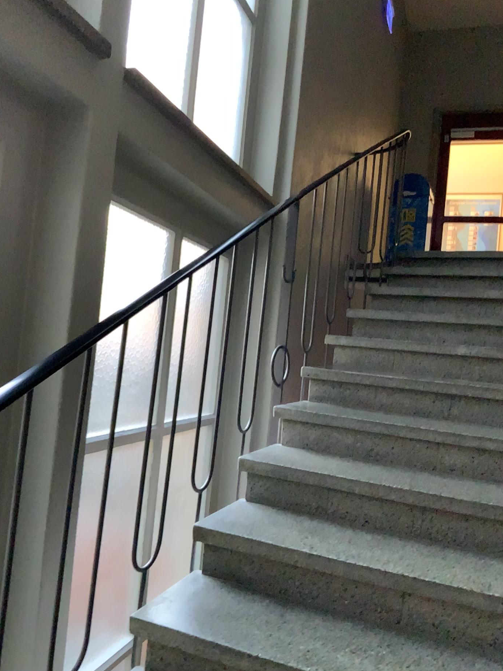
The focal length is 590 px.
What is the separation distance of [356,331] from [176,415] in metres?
1.60

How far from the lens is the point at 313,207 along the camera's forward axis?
2.76 meters

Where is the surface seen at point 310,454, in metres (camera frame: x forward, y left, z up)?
(2.25, -0.23, -0.45)

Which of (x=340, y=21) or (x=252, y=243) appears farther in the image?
(x=340, y=21)

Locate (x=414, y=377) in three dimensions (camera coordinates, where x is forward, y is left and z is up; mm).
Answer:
(2687, -745, -192)

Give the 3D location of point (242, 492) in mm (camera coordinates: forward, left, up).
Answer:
(2498, 40, -666)

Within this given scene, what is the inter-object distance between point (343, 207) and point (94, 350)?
6.56ft

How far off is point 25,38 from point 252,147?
1943 mm

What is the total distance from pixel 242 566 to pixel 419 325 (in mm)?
1736

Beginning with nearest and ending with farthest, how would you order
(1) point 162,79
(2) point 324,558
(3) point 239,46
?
(2) point 324,558, (1) point 162,79, (3) point 239,46

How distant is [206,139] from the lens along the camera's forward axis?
2.29 meters

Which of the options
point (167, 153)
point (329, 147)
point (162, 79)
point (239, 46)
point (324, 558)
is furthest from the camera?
point (329, 147)

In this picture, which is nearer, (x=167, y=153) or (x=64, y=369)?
(x=64, y=369)

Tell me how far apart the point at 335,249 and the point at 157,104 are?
4.79ft

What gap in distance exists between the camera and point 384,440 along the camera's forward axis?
2.28 m

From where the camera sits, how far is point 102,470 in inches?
68.0

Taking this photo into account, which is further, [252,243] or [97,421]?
[252,243]

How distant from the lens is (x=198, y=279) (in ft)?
6.29

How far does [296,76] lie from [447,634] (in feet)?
9.16

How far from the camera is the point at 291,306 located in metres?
2.70

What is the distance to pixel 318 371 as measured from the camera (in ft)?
8.95

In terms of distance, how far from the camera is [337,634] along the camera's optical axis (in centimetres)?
155

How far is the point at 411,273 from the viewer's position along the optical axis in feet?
12.3
